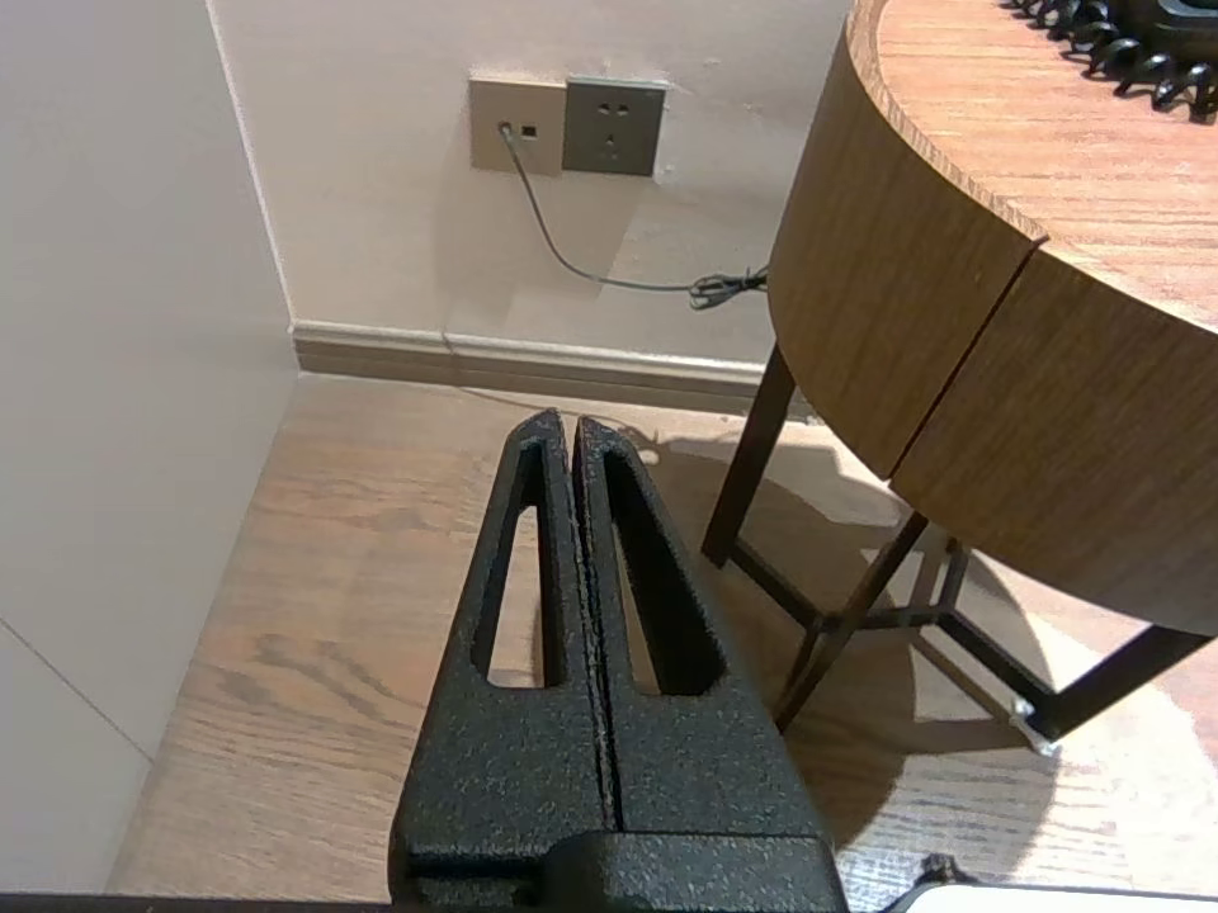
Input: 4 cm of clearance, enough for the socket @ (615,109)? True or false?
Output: false
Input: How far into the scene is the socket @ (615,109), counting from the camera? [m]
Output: 0.718 m.
